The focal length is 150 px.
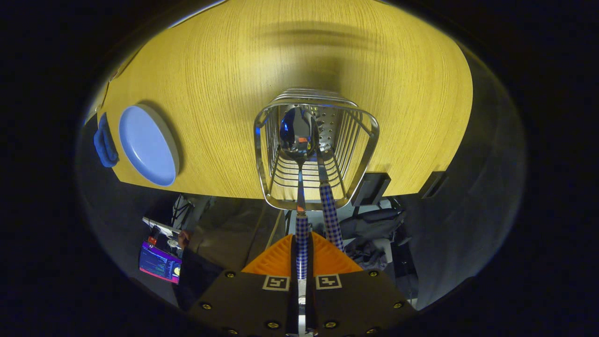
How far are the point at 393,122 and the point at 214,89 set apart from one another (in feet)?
0.853

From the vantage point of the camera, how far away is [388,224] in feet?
2.538

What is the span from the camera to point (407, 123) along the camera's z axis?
18.3cm

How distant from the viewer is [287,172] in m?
0.255

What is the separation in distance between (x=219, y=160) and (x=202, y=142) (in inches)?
1.87

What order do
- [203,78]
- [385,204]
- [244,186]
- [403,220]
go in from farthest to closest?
[385,204] > [403,220] > [244,186] > [203,78]

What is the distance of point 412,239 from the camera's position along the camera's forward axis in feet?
2.061

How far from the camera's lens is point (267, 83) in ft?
0.506

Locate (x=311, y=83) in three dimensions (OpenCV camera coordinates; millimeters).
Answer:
(10, -127, 155)

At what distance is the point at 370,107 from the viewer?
0.173 m

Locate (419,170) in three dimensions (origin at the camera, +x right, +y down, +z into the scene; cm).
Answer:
(23.3, -1.0, 24.4)

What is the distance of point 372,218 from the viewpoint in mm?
809

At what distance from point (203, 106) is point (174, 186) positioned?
0.265 metres

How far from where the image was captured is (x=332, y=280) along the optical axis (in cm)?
6.2

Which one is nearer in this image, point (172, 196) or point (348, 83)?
point (348, 83)

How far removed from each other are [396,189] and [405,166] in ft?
0.201

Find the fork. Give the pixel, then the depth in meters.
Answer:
(330, 213), 0.134 meters

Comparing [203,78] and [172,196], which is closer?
[203,78]

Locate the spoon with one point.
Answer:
(299,135)

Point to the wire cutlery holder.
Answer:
[365, 140]
